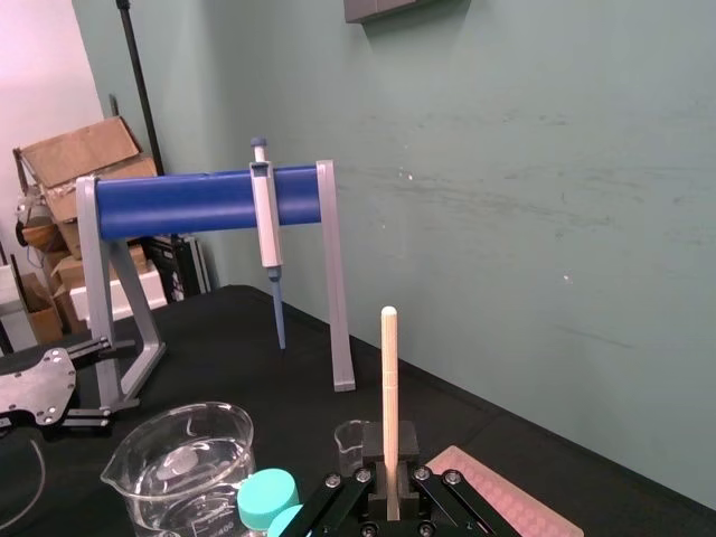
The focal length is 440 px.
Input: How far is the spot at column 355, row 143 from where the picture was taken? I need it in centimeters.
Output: It's about 95.0 cm away.
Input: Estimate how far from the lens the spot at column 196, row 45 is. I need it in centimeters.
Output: 134.1 cm, roughly.
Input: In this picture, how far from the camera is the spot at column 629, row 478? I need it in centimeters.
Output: 39.6 cm from the camera.
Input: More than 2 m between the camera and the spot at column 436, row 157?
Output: no
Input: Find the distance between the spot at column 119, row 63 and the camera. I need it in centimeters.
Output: Estimated at 192.0 cm.
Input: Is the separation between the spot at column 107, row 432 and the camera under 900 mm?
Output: yes
